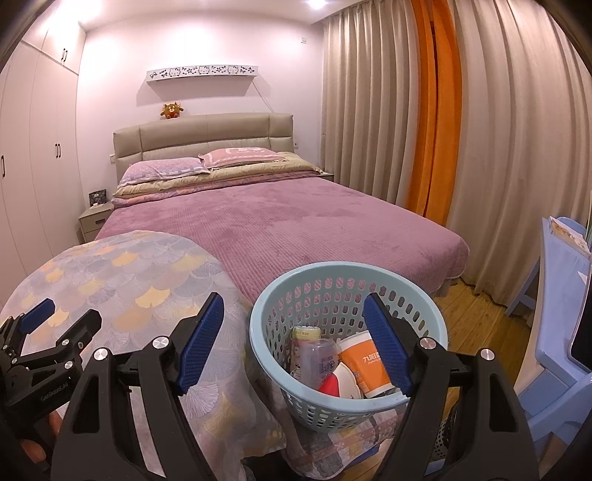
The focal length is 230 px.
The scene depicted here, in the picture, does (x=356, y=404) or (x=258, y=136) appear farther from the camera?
(x=258, y=136)

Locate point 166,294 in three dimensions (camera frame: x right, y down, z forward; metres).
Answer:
(-0.184, 0.077, 0.282)

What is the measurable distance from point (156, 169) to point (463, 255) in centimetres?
207.3

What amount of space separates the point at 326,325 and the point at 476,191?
1493 millimetres

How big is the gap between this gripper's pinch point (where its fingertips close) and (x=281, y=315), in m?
0.238

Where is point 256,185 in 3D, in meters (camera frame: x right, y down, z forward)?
(-0.286, -0.409, 1.637)

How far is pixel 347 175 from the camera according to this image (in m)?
2.353

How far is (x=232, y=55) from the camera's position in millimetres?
1763

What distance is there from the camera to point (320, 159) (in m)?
2.778

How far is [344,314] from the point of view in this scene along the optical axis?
1.385ft

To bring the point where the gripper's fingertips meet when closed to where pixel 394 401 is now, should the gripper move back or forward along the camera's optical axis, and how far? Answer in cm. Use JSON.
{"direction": "forward", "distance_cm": 3.6}

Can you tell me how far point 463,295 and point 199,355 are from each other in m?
1.778

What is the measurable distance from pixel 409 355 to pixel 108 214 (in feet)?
7.538

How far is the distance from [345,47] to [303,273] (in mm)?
2603

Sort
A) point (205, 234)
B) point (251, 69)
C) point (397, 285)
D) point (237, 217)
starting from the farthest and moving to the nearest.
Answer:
point (251, 69) → point (237, 217) → point (205, 234) → point (397, 285)

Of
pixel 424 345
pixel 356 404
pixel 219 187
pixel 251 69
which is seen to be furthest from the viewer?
pixel 251 69

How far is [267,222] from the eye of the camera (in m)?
1.001

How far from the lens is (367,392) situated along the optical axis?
0.294 m

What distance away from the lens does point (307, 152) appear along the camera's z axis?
266.1 cm

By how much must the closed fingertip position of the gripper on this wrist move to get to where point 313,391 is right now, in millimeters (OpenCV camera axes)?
(17, 107, 55)

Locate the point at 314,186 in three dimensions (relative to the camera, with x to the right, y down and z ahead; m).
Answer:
(0.141, -0.398, 1.639)

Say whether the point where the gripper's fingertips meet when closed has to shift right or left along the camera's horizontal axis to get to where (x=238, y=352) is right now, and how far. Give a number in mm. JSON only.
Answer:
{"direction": "left", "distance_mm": 63}

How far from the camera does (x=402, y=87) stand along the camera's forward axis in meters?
1.428

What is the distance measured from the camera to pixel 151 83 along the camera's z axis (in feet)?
4.982

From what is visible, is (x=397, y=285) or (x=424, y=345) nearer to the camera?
(x=424, y=345)

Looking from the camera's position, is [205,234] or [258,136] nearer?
[205,234]

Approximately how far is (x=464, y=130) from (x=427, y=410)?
1.826 meters
